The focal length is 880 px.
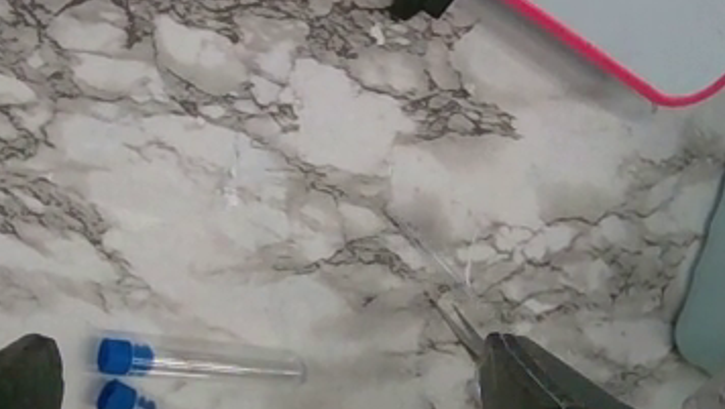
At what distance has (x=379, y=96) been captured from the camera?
37.9 centimetres

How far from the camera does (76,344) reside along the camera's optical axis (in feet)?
0.994

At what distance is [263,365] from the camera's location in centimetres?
34.5

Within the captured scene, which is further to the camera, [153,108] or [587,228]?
[587,228]

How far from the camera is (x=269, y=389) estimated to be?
1.139ft

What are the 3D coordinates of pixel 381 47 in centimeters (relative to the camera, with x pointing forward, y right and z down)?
(37.9, 0.8, -6.6)

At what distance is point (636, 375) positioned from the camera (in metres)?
0.478

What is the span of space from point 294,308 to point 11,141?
5.00 inches

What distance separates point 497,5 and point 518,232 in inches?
4.22

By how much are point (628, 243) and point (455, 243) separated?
0.120m

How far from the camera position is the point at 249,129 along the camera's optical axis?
0.343 meters

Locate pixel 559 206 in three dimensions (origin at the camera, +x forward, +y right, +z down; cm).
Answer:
(44.2, 9.6, 0.1)

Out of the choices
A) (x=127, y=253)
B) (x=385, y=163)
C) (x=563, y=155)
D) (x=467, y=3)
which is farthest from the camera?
(x=563, y=155)

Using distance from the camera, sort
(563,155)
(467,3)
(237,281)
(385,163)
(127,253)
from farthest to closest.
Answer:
(563,155) > (467,3) > (385,163) > (237,281) > (127,253)

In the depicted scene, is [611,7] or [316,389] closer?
[316,389]

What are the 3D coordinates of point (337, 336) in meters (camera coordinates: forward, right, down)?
(0.366, -0.011, 0.055)

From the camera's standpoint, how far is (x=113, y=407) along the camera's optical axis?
0.990ft

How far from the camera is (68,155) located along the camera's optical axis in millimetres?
302

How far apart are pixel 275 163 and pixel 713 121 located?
0.289m

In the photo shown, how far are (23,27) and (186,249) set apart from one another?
0.096 metres

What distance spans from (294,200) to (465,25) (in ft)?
0.394

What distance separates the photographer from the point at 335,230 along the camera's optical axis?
0.366 m

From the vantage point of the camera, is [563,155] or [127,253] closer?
[127,253]
